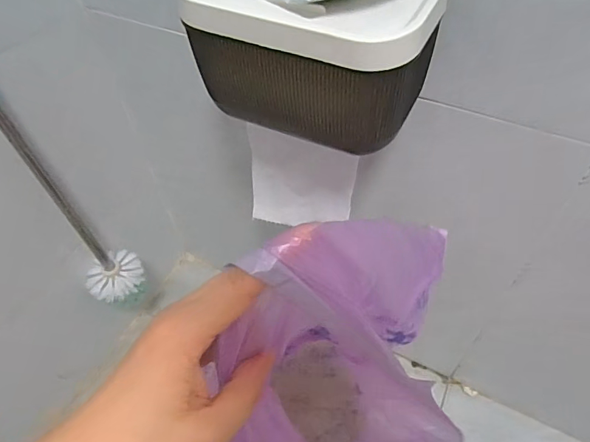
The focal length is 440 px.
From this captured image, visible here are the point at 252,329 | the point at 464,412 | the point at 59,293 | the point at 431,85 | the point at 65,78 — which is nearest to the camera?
the point at 252,329

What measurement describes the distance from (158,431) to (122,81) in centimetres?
55.9

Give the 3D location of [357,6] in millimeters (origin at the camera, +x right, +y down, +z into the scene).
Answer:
(41, -142, 282)

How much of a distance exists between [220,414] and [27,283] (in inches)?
21.24

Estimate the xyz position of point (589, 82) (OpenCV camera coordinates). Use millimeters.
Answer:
(231, -108, 332)

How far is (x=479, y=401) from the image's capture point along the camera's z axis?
778 mm

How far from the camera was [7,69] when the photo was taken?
0.51 m

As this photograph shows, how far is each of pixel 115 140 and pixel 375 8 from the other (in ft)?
1.72

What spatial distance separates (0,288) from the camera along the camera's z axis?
60.1cm

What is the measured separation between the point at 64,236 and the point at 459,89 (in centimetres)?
57.7

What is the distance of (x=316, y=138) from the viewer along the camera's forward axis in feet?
1.13

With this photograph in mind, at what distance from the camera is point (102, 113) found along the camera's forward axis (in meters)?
0.65

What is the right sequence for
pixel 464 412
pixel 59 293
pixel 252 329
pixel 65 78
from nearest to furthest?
pixel 252 329, pixel 65 78, pixel 59 293, pixel 464 412

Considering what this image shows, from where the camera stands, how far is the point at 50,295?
2.190ft

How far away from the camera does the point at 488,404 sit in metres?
0.77

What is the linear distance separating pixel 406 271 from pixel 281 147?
17.9cm

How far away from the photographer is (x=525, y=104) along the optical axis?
36.6cm

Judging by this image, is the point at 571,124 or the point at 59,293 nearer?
the point at 571,124

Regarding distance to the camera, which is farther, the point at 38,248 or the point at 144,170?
the point at 144,170

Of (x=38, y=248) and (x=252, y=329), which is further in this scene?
(x=38, y=248)

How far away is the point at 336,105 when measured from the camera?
321 mm

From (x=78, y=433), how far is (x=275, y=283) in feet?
0.35

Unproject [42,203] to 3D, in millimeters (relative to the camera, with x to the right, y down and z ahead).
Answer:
(-344, -25, 615)
